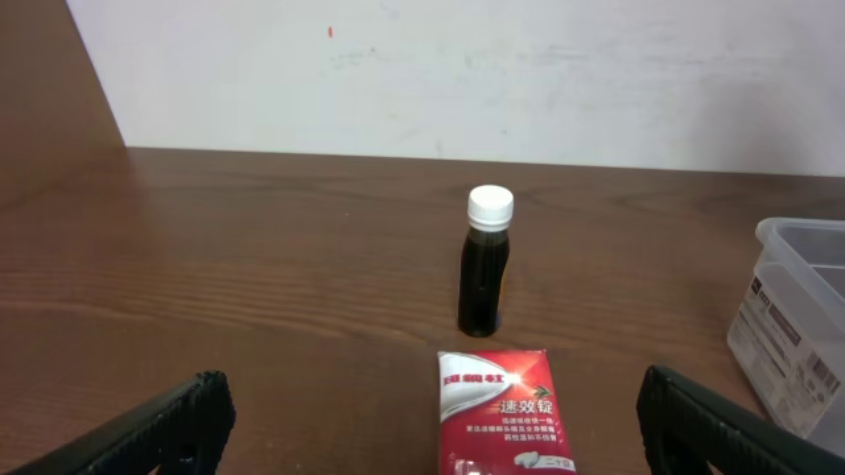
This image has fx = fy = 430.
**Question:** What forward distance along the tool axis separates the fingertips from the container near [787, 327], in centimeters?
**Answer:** 14.5 cm

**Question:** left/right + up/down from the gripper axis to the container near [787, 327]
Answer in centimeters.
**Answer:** right 22.8 cm, then down 9.6 cm

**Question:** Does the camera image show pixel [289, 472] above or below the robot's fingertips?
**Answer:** below

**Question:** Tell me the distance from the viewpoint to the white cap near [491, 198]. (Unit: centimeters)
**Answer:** 28.0 cm

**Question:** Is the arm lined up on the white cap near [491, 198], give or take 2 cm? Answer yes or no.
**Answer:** no

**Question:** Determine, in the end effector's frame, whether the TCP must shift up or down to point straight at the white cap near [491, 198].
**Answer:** down

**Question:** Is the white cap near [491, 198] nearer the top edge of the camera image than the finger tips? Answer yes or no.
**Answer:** yes

